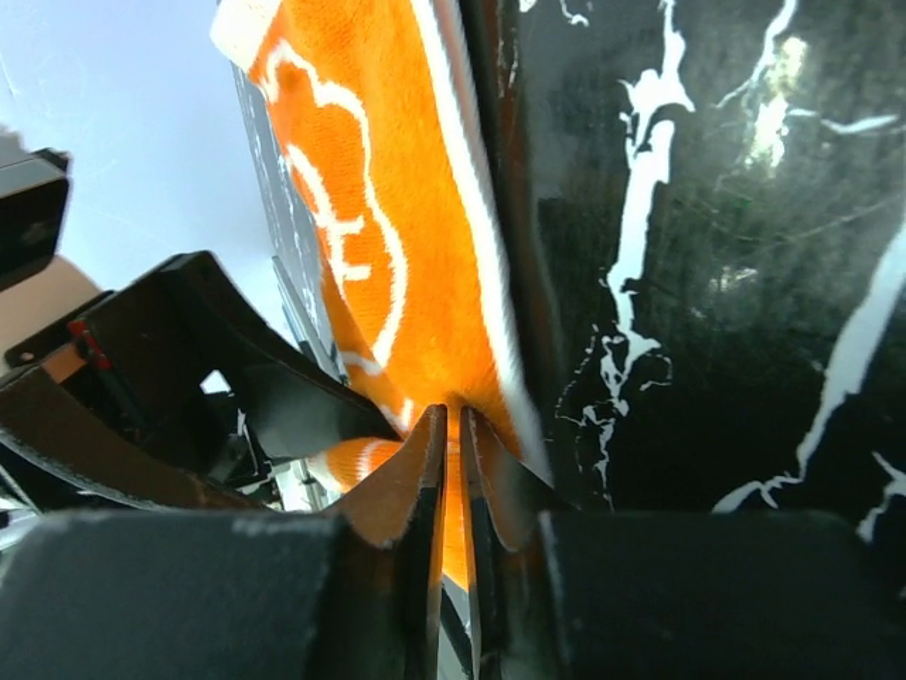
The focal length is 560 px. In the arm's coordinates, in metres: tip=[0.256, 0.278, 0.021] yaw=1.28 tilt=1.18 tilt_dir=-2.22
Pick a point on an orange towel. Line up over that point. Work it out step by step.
Orange towel: pixel (363, 81)
Where the gripper would land: (454, 417)
Error right in the picture ≈ -0.035 m
Error up in the picture ≈ 0.079 m
Picture right, in the arm's axes = (cos(yaw), sin(yaw)) = (cos(1.28), sin(1.28)) = (0.287, 0.958)
Picture up, in the arm's axes = (-sin(yaw), cos(yaw)) = (-0.958, 0.287)
Move = error right × picture right + error up × picture up = -0.035 × (0.287, 0.958) + 0.079 × (-0.958, 0.287) = (-0.086, -0.011) m
Goal = tip + move = (0.256, 0.278) + (-0.086, -0.011) = (0.170, 0.267) m
Distance to move = √((-0.086)² + (-0.011)²) = 0.087 m
Lined up already (within 0.02 m)? 0.087 ≥ 0.02, so no
